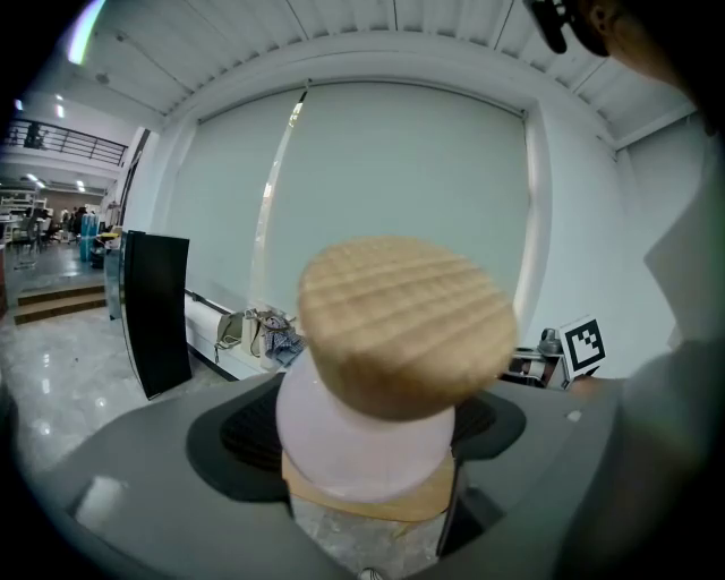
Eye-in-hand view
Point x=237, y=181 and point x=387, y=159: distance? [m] 1.220 m
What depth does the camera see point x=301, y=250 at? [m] 1.061 m
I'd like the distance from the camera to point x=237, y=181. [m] 1.098 m
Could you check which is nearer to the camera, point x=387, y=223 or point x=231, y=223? point x=387, y=223
